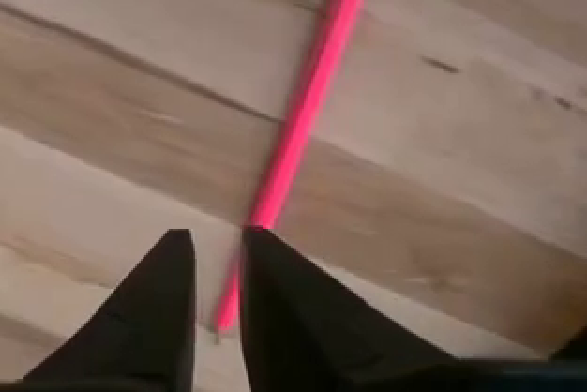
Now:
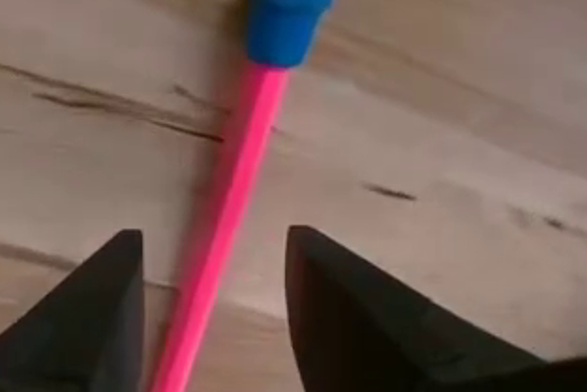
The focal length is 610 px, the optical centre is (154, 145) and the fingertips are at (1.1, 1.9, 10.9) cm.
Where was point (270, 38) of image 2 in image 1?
out of view
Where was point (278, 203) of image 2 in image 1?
[361, 66]
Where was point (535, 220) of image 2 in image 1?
[548, 98]
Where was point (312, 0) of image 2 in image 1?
out of view
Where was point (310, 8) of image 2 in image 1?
out of view
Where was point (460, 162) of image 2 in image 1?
[494, 47]
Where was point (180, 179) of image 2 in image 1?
[297, 40]
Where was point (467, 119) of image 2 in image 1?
[500, 15]
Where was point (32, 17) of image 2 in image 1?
out of view
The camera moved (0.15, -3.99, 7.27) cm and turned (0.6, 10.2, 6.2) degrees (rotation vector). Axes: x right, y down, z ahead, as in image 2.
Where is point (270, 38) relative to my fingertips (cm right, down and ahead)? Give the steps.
Match in image 1: out of view, so can't triangulate
Depth ≈ 10.2 cm
Right of the camera = (x − centre x) × depth / focal length = (270 − 154) × 10.2 / 610 = 1.9 cm
Down from the camera = (y − centre y) × depth / focal length = (38 − 145) × 10.2 / 610 = -1.8 cm
From the fingertips = (right, down, depth) − fingertips = (1.9, -1.8, 10.2) − (1.1, 1.9, 10.9) = (0.8, -3.7, -0.7) cm
Between the fingers? no
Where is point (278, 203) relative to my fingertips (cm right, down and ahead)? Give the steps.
Match in image 1: (361, 66)
Lens distortion: small
Without the rotation = (361, 66) rotated by (-0.6, -10.2, -6.2) degrees = (237, 60)
Shift in y = 60 − 203 = -143 px
Pixels from centre = 60 − 145 = -85 px
Depth = (focal length × move down − pixels from centre × move ahead) / shift = (610 × (-3.99) − (-85) × 7.27) / (-143) = (-2433.9 − (-617.95)) / (-143) = -1815.95 / (-143) = 12.7 cm
Right of the camera = (x − centre x) × depth / focal length = (278 − 154) × 12.7 / 610 = 2.6 cm
Down from the camera = (y − centre y) × depth / focal length = (203 − 145) × 12.7 / 610 = 1.2 cm
From the fingertips = (right, down, depth) − fingertips = (2.6, 1.2, 12.7) − (1.1, 1.9, 10.9) = (1.5, -0.7, 1.8) cm
Between the fingers? no
